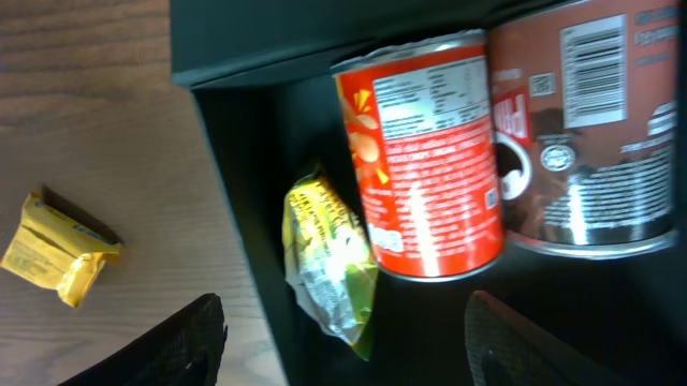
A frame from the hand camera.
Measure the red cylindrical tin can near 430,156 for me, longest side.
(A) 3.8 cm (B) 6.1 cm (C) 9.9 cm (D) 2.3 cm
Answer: C
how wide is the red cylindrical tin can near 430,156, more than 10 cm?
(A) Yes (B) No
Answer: B
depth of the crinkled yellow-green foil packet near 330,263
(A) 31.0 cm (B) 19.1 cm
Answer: B
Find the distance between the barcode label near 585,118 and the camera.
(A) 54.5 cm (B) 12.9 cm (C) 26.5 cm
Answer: B
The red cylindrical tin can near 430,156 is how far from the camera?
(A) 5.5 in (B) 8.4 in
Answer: A
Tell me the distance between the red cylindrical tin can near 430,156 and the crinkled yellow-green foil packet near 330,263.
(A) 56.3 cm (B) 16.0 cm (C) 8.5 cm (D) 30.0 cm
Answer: C
